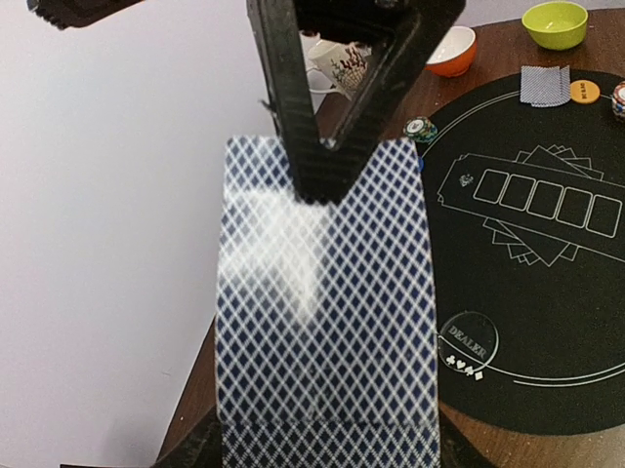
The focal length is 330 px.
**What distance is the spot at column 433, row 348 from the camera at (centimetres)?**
7.5

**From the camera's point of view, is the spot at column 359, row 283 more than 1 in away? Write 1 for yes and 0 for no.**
1

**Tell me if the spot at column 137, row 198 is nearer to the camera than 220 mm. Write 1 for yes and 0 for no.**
0

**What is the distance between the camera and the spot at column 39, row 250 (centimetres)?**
37.8

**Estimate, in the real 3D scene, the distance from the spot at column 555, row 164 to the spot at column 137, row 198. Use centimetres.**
60.9

